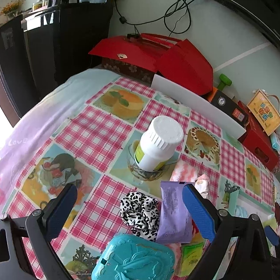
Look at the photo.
**Question:** How far is the black box seen at (228, 107) from where the picture was taken? Use millimeters. No need to be exact. Format: JSON
**Answer:** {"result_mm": 339}

**Question:** Please work out how wide the ribbed cap seen at (157, 144) is. Use millimeters. No need to be exact. Format: JSON
**Answer:** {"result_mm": 46}

**Question:** Which is further off, the ribbed cap seen at (157, 144) or the teal wipes pack seen at (135, 258)? Format: JSON
**Answer:** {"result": "ribbed cap"}

**Question:** quick check: the black-and-white spotted scrunchie seen at (140, 215) or the pink checked tablecloth seen at (95, 133) closer to cam? Format: JSON
**Answer:** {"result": "black-and-white spotted scrunchie"}

**Question:** What distance is there between the black-and-white spotted scrunchie seen at (140, 215) and the ribbed cap seen at (157, 144)? Use millimeters. No need to be exact. Format: JSON
**Answer:** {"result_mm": 102}

**Question:** How far into the scene is the purple soft pack seen at (173, 213), counting from the camera? Use millimeters. No need to be exact. Format: JSON
**Answer:** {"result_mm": 169}

